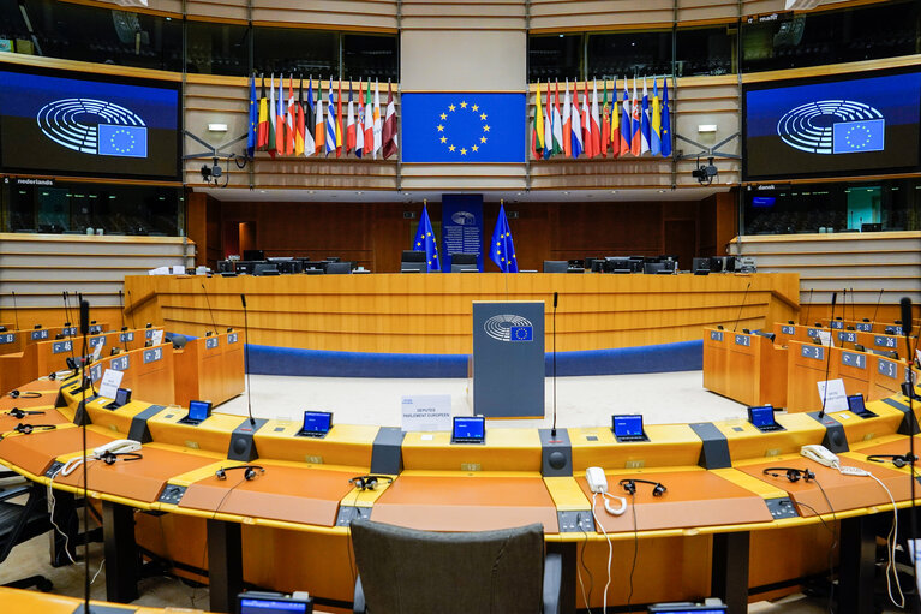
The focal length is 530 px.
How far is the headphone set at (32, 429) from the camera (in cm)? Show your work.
Endpoints: (13, 428), (54, 429)
Actual size ≈ 25.8 cm
Size in the image = sqrt((54 - 13)^2 + (429 - 428)^2) = 41 px
Depth = focal length * actual size / size in the image = 530 * 25.8 / 41 = 333.5 cm
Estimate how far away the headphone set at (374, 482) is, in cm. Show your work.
Endpoints: (349, 480), (394, 480)
Actual size ≈ 21.1 cm
Size in the image = 394 - 349 = 45 px
Depth = focal length * actual size / size in the image = 530 * 21.1 / 45 = 248.5 cm
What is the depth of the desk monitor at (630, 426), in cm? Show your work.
Endpoints: (611, 428), (644, 428)
Actual size ≈ 17.3 cm
Size in the image = 644 - 611 = 33 px
Depth = focal length * actual size / size in the image = 530 * 17.3 / 33 = 277.8 cm
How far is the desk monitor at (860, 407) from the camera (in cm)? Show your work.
Endpoints: (847, 396), (876, 416)
Actual size ≈ 21.3 cm
Size in the image = sqrt((876 - 847)^2 + (416 - 396)^2) = 35 px
Depth = focal length * actual size / size in the image = 530 * 21.3 / 35 = 322.5 cm
